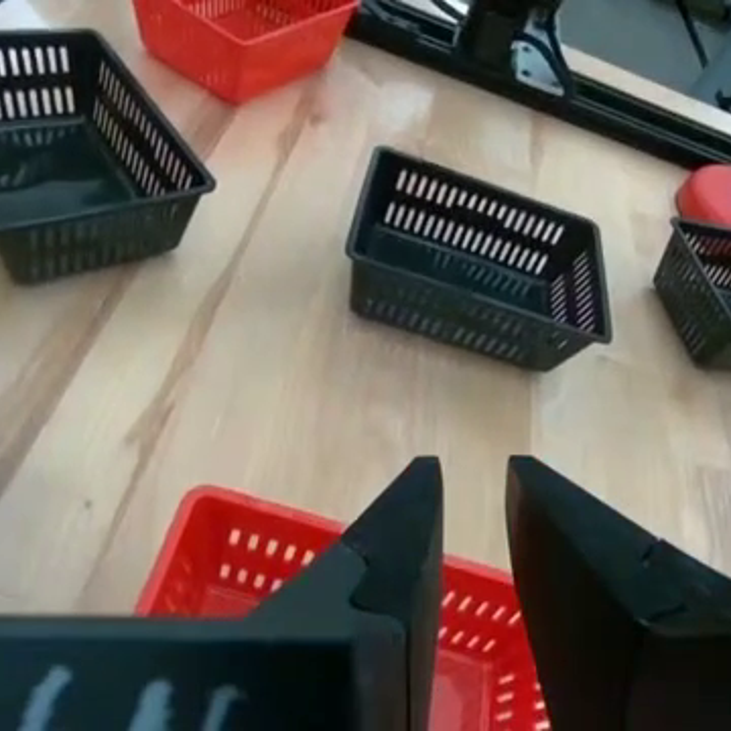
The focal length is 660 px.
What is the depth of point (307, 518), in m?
0.231
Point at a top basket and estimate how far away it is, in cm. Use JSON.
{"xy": [78, 175], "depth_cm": 38.3}
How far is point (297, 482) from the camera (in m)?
0.308
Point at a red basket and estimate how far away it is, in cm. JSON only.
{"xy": [240, 43], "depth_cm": 43.1}
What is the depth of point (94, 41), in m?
0.382
